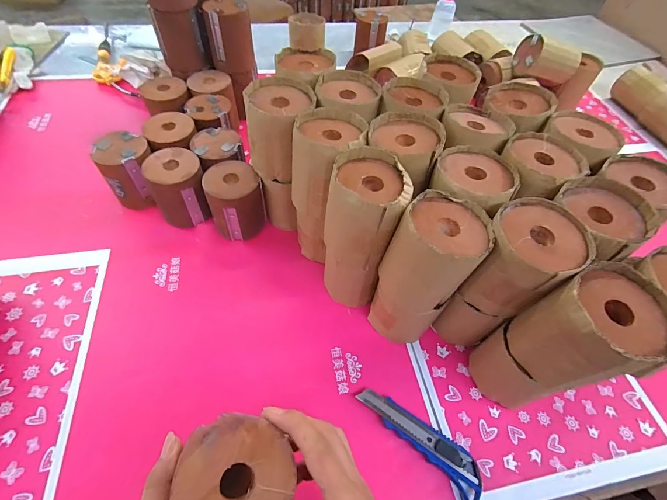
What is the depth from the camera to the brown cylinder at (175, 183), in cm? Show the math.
Edges: (162, 149), (196, 225)
Actual span across the view ≈ 13.3 cm
Span in the image = √((196 - 162)² + (225 - 149)²) = 83 px
Focal length ≈ 340 px
Depth = focal length · actual span / span in the image = 340 · 13.3 / 83 = 54.5 cm
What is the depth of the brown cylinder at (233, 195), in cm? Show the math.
Edges: (233, 160), (233, 240)
Actual span across the view ≈ 12.4 cm
Span in the image = 240 - 160 = 80 px
Depth = focal length · actual span / span in the image = 340 · 12.4 / 80 = 52.7 cm
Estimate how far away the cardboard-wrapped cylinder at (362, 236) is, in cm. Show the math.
Edges: (381, 149), (342, 304)
Actual span across the view ≈ 20.3 cm
Span in the image = √((381 - 342)² + (304 - 149)²) = 160 px
Depth = focal length · actual span / span in the image = 340 · 20.3 / 160 = 43.1 cm
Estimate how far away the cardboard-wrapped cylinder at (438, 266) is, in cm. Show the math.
Edges: (475, 204), (374, 329)
Actual span across the view ≈ 19.1 cm
Span in the image = √((475 - 374)² + (329 - 204)²) = 161 px
Depth = focal length · actual span / span in the image = 340 · 19.1 / 161 = 40.3 cm
